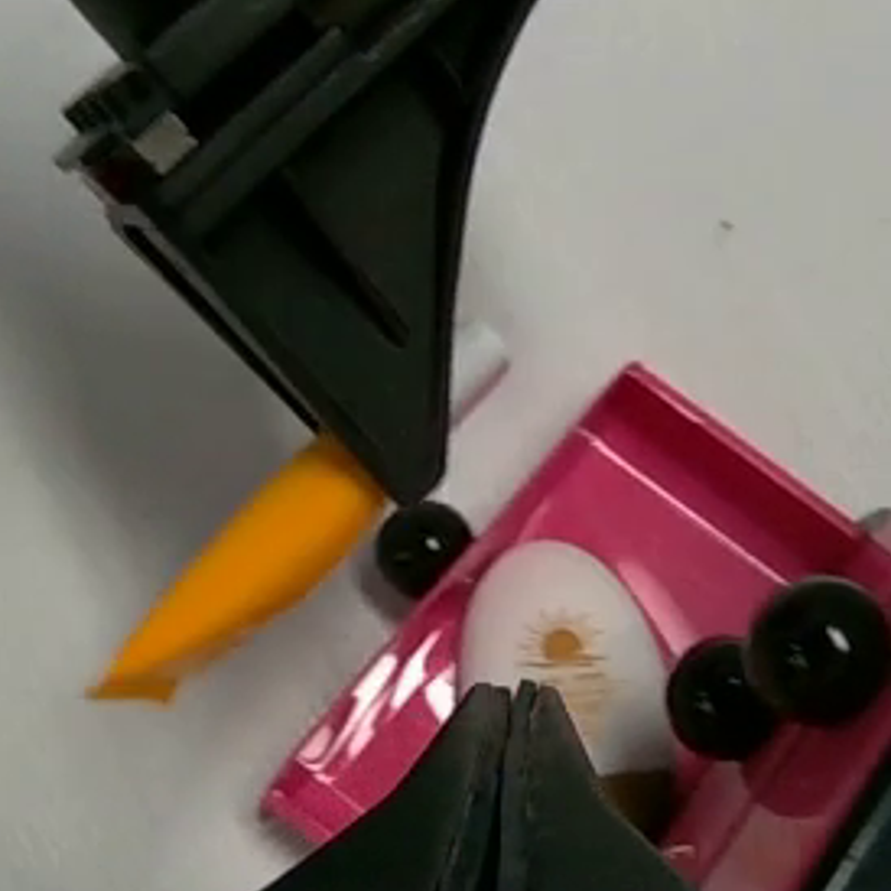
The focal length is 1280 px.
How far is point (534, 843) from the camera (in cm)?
9.6
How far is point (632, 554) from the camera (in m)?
0.41
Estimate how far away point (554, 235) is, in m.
0.44
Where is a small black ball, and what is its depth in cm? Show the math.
Location: (821, 651)
Edges: (769, 704), (872, 600)
Size in pixels = sqrt((872 - 769)^2 + (704 - 600)^2) = 146 px
True size: about 2.9 cm
Depth = focal length * true size / size in pixels = 1280 * 2.9 / 146 = 25.4 cm
